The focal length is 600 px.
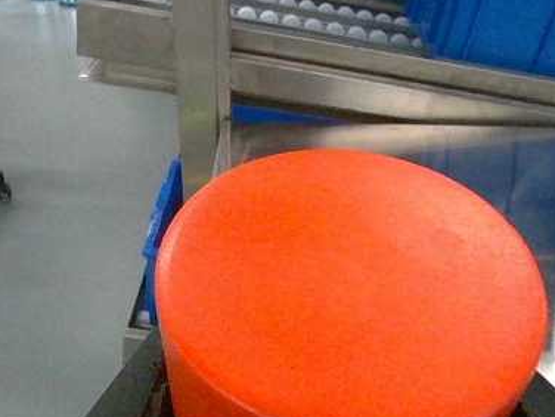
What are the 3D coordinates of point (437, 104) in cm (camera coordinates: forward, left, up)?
(74.7, -20.2, 13.2)

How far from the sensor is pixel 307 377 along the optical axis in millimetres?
60

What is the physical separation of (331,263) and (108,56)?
74.1 cm

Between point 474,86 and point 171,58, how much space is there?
0.393 m

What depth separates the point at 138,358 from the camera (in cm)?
8.6

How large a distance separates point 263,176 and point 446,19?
2.617 ft

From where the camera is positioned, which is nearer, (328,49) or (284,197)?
(284,197)

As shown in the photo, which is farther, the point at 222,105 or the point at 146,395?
the point at 222,105

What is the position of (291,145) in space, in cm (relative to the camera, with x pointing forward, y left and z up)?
(67.9, -1.6, 7.3)

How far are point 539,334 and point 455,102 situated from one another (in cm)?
72.2

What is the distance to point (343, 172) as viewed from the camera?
0.258 feet

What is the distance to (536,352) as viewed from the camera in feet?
0.217

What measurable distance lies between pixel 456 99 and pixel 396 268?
72.2 cm

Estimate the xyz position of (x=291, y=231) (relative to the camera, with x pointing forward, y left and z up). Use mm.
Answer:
(71, -2, -3)

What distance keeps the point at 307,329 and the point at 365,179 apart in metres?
0.023

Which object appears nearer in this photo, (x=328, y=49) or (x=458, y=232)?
(x=458, y=232)

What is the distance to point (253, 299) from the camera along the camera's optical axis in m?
0.065

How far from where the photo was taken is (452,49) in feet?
2.639

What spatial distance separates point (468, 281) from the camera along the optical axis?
68mm

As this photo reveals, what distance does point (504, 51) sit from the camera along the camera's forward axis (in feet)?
2.622

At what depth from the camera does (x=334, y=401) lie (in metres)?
0.059
